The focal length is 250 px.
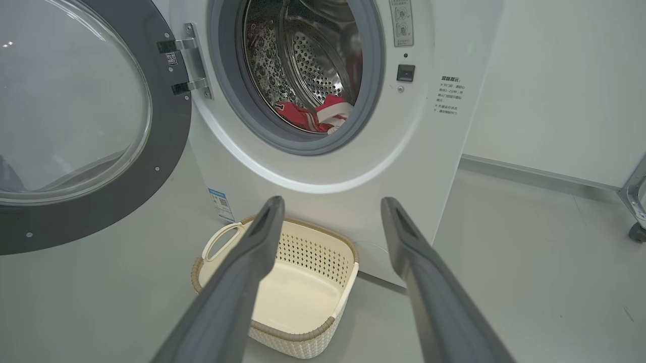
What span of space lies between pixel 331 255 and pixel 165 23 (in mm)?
508

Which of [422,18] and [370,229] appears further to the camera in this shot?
[370,229]

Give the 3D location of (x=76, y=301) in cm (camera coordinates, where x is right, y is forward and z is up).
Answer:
(-55.1, 53.1, -27.3)

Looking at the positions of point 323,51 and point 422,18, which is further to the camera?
point 323,51

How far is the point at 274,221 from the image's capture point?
0.08 metres

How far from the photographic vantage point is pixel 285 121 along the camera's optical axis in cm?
53.0

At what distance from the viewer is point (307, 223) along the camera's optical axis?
0.53 metres

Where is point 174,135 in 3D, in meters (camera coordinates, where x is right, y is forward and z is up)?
(-0.261, 0.441, 0.079)

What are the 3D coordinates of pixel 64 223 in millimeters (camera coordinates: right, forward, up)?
(-370, 344, -63)

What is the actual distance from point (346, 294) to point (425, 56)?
33.6 cm

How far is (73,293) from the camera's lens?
1.798 ft

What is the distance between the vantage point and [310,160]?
0.47 metres

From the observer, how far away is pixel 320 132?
49.7cm

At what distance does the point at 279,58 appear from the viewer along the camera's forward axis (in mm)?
664

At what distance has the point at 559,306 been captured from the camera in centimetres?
50.1

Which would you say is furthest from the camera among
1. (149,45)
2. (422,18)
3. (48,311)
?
(48,311)

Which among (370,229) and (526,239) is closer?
(370,229)

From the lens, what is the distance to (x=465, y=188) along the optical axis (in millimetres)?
846

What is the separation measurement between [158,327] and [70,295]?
0.26m

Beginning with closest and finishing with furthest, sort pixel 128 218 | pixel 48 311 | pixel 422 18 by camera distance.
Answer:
pixel 422 18 < pixel 48 311 < pixel 128 218

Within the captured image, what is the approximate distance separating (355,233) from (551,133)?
720mm

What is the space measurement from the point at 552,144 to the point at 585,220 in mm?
246

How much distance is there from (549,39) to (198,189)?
1127 mm
